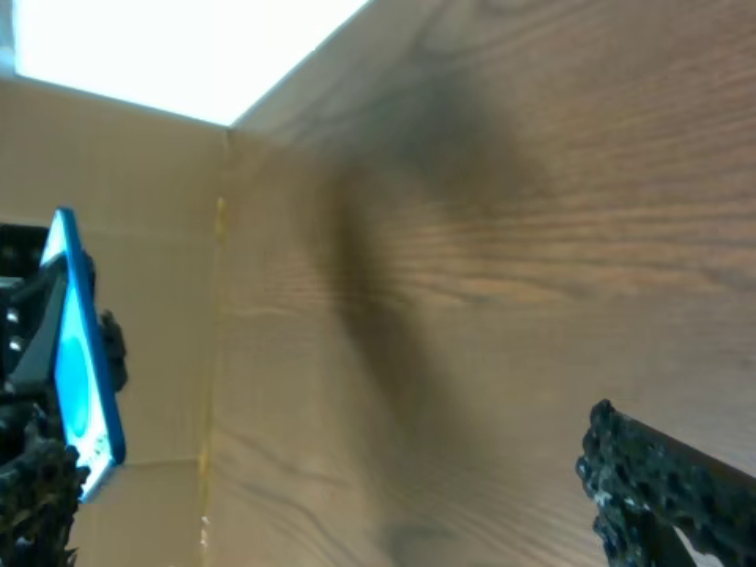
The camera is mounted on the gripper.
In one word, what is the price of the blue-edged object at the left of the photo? Unknown
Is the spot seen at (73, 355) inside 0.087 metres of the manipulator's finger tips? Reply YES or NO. NO.
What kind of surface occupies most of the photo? A brown wood-grain surface
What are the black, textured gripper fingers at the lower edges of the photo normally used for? They are normally used for grasping and holding objects.
